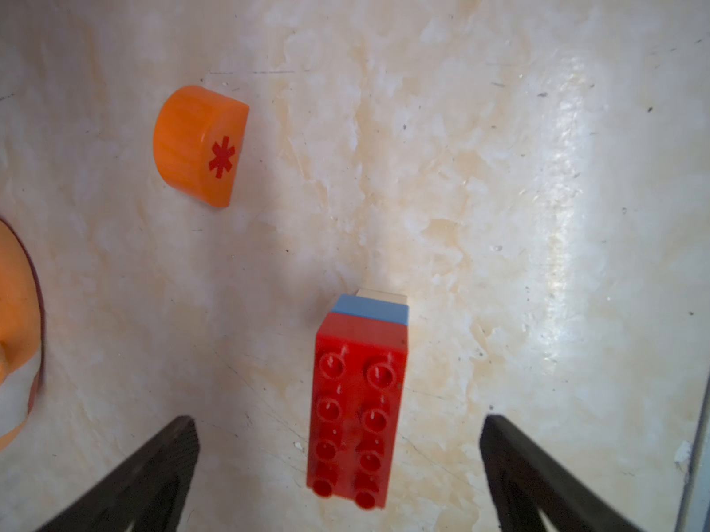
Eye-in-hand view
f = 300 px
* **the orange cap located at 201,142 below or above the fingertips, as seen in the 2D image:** Above.
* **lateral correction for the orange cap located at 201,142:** Left.
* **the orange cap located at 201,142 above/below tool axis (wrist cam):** 2.7 inches up.
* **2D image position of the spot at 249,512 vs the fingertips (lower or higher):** Lower.
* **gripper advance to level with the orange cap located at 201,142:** 4.3 inches.
